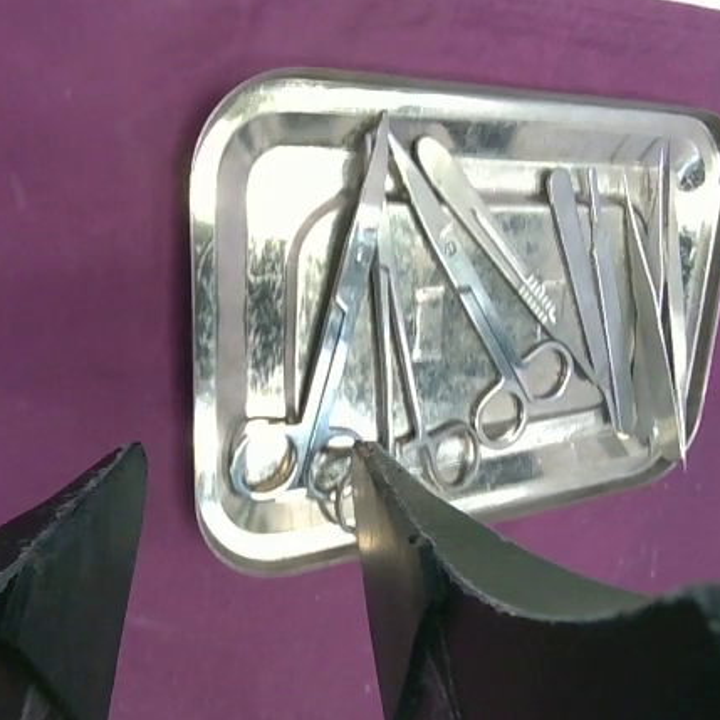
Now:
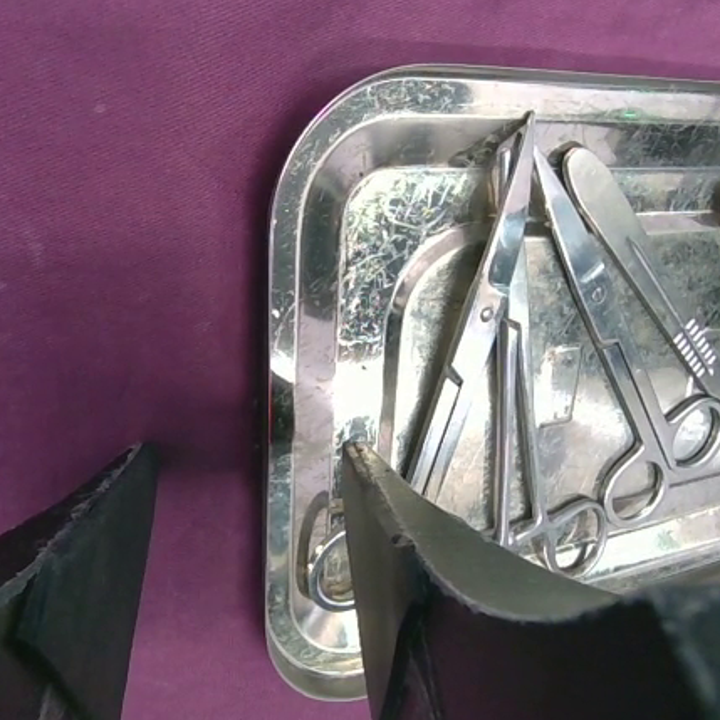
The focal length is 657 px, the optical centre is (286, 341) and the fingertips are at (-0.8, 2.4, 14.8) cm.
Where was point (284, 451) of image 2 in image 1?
[207, 359]
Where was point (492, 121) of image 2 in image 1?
[357, 115]
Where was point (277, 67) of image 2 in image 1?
[195, 71]
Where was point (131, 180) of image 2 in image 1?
[85, 143]
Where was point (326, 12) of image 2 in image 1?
[229, 35]
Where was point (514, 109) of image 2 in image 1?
[373, 107]
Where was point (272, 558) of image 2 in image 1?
[200, 453]
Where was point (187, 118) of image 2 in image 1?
[126, 101]
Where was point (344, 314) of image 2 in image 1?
[252, 256]
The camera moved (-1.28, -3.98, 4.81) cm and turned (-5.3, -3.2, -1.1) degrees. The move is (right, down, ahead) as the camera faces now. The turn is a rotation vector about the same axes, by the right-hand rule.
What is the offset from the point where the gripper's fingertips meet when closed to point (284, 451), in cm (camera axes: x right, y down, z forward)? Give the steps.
Same point in image 1: (207, 359)
Lens distortion: small
Without the rotation = (207, 359) rotated by (5.3, 3.2, 1.1) degrees = (244, 297)
Shift in y = 297 - 451 = -154 px
Pixels from centre = 297 - 341 = -44 px
Depth = (focal length * move down - pixels from centre * move ahead) / shift = (657 * (-3.98) - (-44) * 4.81) / (-154) = (-2614.86 - (-211.64)) / (-154) = -2403.22 / (-154) = 15.6 cm
Right of the camera = (x - centre x) * depth / focal length = (284 - 286) * 15.6 / 657 = 0.0 cm
Down from the camera = (y - centre y) * depth / focal length = (451 - 341) * 15.6 / 657 = 2.6 cm
From the fingertips = (right, down, depth) - fingertips = (0.0, 2.6, 15.6) - (-0.8, 2.4, 14.8) = (0.8, 0.2, 0.8) cm
Between the fingers? yes
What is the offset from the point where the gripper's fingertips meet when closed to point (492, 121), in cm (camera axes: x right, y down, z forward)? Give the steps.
Same point in image 1: (357, 115)
Lens distortion: small
Without the rotation = (357, 115) rotated by (5.3, 3.2, 1.1) degrees = (403, 44)
Shift in x = 403 - 492 = -89 px
Pixels from centre = 403 - 286 = 117 px
Depth = (focal length * move right - pixels from centre * move ahead) / shift = (657 * (-1.28) - 117 * 4.81) / (-89) = (-840.96 - 562.77) / (-89) = -1403.73 / (-89) = 15.8 cm
Right of the camera = (x - centre x) * depth / focal length = (492 - 286) * 15.8 / 657 = 5.0 cm
Down from the camera = (y - centre y) * depth / focal length = (121 - 341) * 15.8 / 657 = -5.3 cm
From the fingertips = (right, down, depth) - fingertips = (5.0, -5.3, 15.8) - (-0.8, 2.4, 14.8) = (5.8, -7.7, 1.0) cm
Between the fingers? no
